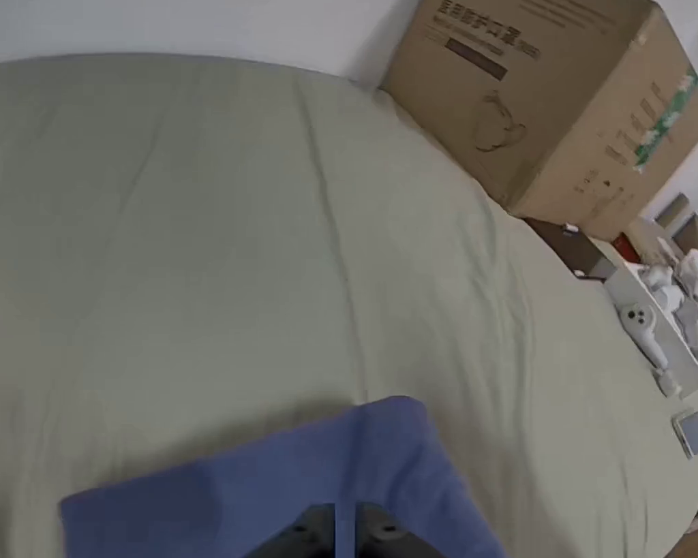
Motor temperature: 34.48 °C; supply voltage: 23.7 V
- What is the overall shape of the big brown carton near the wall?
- A rectangular box
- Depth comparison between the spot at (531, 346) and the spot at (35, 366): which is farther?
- The spot at (531, 346)
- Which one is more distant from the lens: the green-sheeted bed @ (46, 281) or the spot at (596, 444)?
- The spot at (596, 444)
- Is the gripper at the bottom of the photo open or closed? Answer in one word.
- Open
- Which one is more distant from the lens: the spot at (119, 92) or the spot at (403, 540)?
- The spot at (119, 92)
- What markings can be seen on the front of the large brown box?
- It has dark printed writing, a dark bar and a simple line drawing.
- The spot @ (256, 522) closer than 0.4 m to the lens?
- Yes
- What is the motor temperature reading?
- The motor temperature is 34.48 °C.
